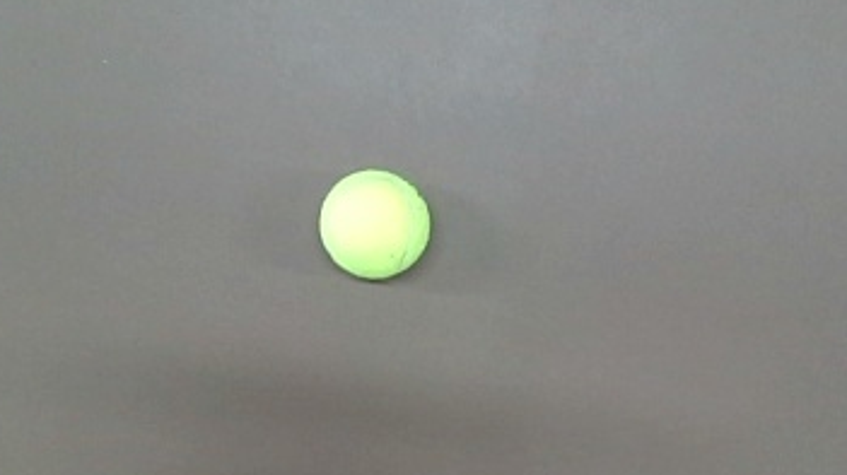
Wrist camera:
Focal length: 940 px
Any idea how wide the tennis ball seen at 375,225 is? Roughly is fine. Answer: 7 centimeters
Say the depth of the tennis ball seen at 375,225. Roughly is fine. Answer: 56 centimeters
